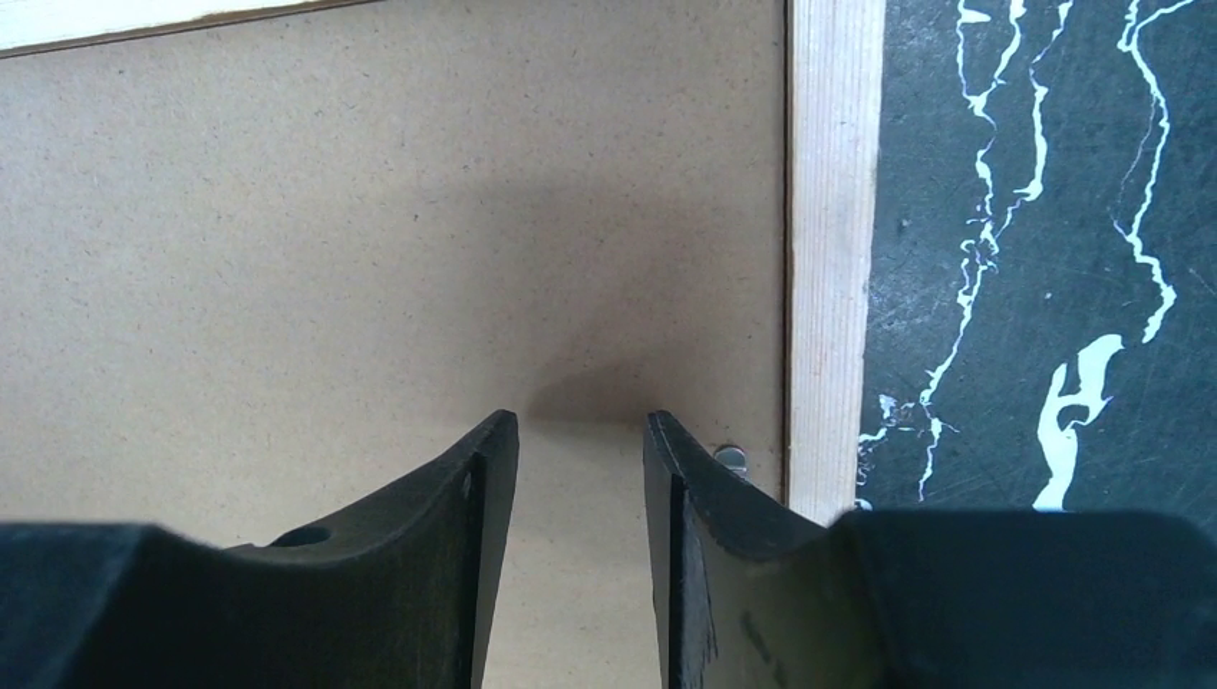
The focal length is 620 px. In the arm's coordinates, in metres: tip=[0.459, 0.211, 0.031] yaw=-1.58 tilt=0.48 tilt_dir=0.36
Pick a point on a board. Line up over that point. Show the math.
Board: pixel (1041, 381)
Going straight down, the gripper lands at: (581, 412)
Error right in the image ≈ 0.107 m
Error up in the image ≈ 0.013 m
Image right, in the arm's axes = (cos(yaw), sin(yaw)) = (cos(-1.58), sin(-1.58)) = (-0.009, -1.000)
Image up, in the arm's axes = (-sin(yaw), cos(yaw)) = (1.000, -0.009)
Move = error right · image right + error up · image up = 0.107 · (-0.009, -1.000) + 0.013 · (1.000, -0.009) = (0.012, -0.107) m
Target = tip + move = (0.459, 0.211) + (0.012, -0.107) = (0.471, 0.104) m
Length of the move = √(0.012² + (-0.107)²) = 0.108 m
Lined up before moving (within 0.02 m)? 0.108 ≥ 0.02, so no
